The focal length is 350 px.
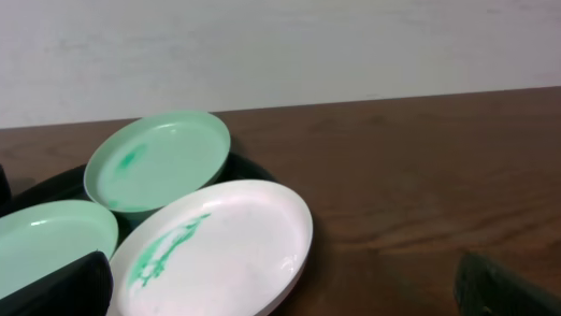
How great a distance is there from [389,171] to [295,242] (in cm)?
16.6

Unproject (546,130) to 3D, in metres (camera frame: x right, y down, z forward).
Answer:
(0.332, -0.034, 0.433)

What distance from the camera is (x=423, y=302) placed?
26.1 centimetres

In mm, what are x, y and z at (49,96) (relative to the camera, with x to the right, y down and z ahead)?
(-416, -111, 619)

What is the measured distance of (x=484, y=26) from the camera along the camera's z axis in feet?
1.669

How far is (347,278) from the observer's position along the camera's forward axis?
28.7 cm

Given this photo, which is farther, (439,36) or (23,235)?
(439,36)

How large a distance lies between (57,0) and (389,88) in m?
0.539

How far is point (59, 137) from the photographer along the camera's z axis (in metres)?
0.630

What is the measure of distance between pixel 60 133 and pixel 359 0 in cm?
57.1

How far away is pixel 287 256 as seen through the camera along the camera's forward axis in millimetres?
293

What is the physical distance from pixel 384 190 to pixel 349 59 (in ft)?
0.840

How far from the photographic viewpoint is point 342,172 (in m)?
0.416

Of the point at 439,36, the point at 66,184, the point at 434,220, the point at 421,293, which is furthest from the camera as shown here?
the point at 439,36

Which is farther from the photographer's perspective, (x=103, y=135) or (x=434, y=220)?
(x=103, y=135)

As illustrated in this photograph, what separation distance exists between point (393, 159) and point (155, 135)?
0.322 meters

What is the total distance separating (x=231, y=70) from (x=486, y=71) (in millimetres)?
404

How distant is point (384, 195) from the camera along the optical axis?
371mm

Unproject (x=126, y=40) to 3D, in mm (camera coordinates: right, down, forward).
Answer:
(-248, -190, 554)

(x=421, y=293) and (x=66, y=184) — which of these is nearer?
(x=421, y=293)

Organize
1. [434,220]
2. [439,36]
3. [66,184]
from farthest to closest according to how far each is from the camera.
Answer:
[439,36] → [66,184] → [434,220]

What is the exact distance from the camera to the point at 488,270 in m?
0.082

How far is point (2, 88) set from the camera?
2.026ft
